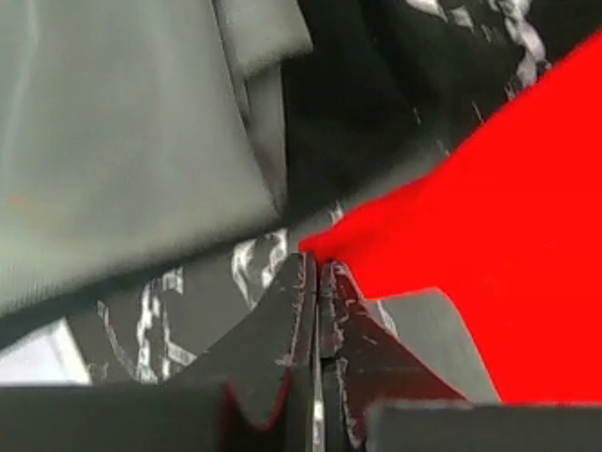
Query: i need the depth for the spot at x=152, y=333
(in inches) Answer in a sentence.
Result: The distance from the camera to the spot at x=152, y=333 is 12.6 inches.
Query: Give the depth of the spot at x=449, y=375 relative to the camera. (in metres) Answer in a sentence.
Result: In this image, the depth of the spot at x=449, y=375 is roughly 0.264 metres.
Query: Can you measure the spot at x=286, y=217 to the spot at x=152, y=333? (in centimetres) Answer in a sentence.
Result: The real-world distance between the spot at x=286, y=217 and the spot at x=152, y=333 is approximately 12.7 centimetres.
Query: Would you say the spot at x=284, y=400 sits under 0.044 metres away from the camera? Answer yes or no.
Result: No
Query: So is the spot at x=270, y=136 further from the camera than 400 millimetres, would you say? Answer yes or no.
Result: No
